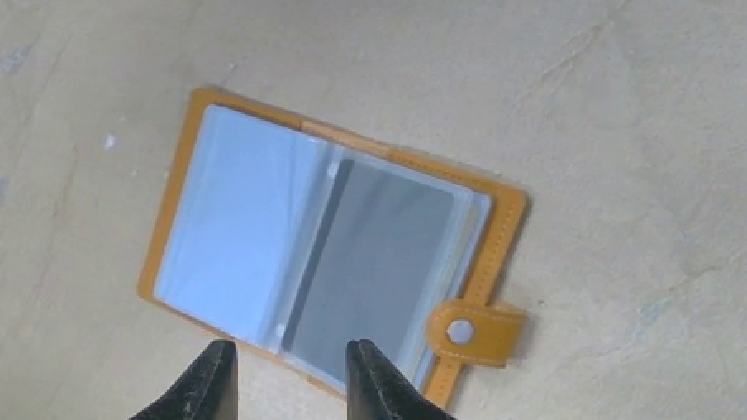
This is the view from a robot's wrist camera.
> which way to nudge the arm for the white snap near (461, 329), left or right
right
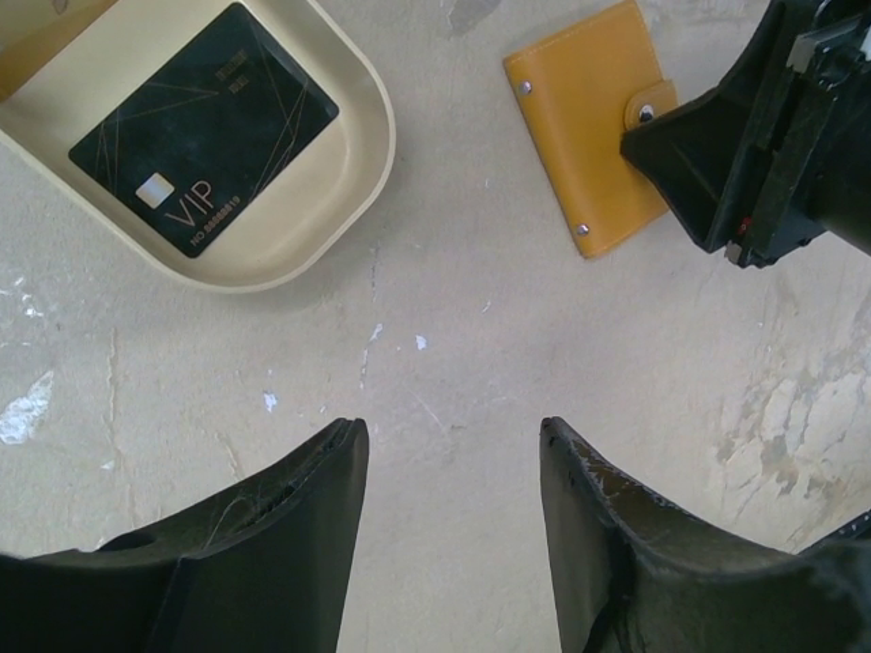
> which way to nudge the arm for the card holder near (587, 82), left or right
right
